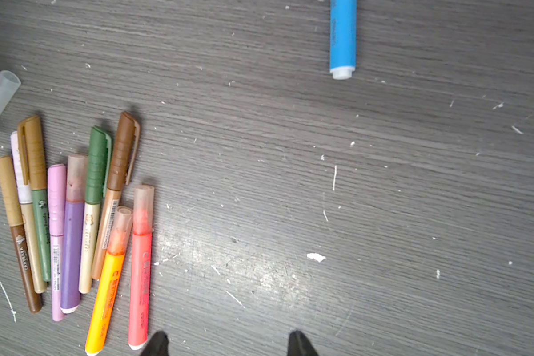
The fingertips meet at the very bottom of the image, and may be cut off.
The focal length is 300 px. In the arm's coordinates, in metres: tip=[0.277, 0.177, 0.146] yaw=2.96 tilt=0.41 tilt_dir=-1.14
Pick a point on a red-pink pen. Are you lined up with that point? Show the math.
Red-pink pen: pixel (143, 196)
Spot straight below the gripper: (281, 223)
Offset right in the picture ≈ -0.108 m
Offset up in the picture ≈ 0.017 m
Picture right, in the arm's axes = (cos(yaw), sin(yaw)) = (cos(2.96), sin(2.96)) = (-0.984, 0.181)
Picture up, in the arm's axes = (-sin(yaw), cos(yaw)) = (-0.181, -0.984)
Move = offset right * picture right + offset up * picture up = -0.108 * (-0.984, 0.181) + 0.017 * (-0.181, -0.984) = (0.103, -0.036) m
Goal = tip + move = (0.277, 0.177) + (0.103, -0.036) = (0.380, 0.141) m
Distance to move = sqrt(0.103^2 + (-0.036)^2) = 0.109 m
Lined up (within 0.02 m)? 0.109 >= 0.02, so no
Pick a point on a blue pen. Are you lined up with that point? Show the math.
Blue pen: pixel (342, 38)
Spot straight below the gripper: (281, 223)
Offset right in the picture ≈ 0.036 m
Offset up in the picture ≈ 0.118 m
Picture right, in the arm's axes = (cos(yaw), sin(yaw)) = (cos(2.96), sin(2.96)) = (-0.984, 0.181)
Picture up, in the arm's axes = (-sin(yaw), cos(yaw)) = (-0.181, -0.984)
Move = offset right * picture right + offset up * picture up = 0.036 * (-0.984, 0.181) + 0.118 * (-0.181, -0.984) = (-0.057, -0.110) m
Goal = tip + move = (0.277, 0.177) + (-0.057, -0.110) = (0.220, 0.067) m
Distance to move = sqrt((-0.057)^2 + (-0.110)^2) = 0.124 m
Lined up (within 0.02 m)? 0.124 >= 0.02, so no
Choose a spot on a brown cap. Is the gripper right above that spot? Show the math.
Brown cap: pixel (4, 162)
Spot straight below the gripper: (281, 223)
Offset right in the picture ≈ -0.241 m
Offset up in the picture ≈ 0.038 m
Picture right, in the arm's axes = (cos(yaw), sin(yaw)) = (cos(2.96), sin(2.96)) = (-0.984, 0.181)
Picture up, in the arm's axes = (-sin(yaw), cos(yaw)) = (-0.181, -0.984)
Move = offset right * picture right + offset up * picture up = -0.241 * (-0.984, 0.181) + 0.038 * (-0.181, -0.984) = (0.230, -0.081) m
Goal = tip + move = (0.277, 0.177) + (0.230, -0.081) = (0.507, 0.096) m
Distance to move = sqrt(0.230^2 + (-0.081)^2) = 0.244 m
Lined up (within 0.02 m)? 0.244 >= 0.02, so no
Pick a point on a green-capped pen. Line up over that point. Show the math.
Green-capped pen: pixel (99, 138)
Spot straight below the gripper: (281, 223)
Offset right in the picture ≈ -0.144 m
Offset up in the picture ≈ 0.059 m
Picture right, in the arm's axes = (cos(yaw), sin(yaw)) = (cos(2.96), sin(2.96)) = (-0.984, 0.181)
Picture up, in the arm's axes = (-sin(yaw), cos(yaw)) = (-0.181, -0.984)
Move = offset right * picture right + offset up * picture up = -0.144 * (-0.984, 0.181) + 0.059 * (-0.181, -0.984) = (0.131, -0.084) m
Goal = tip + move = (0.277, 0.177) + (0.131, -0.084) = (0.408, 0.093) m
Distance to move = sqrt(0.131^2 + (-0.084)^2) = 0.156 m
Lined up to begin with (within 0.02 m)? 0.156 >= 0.02, so no
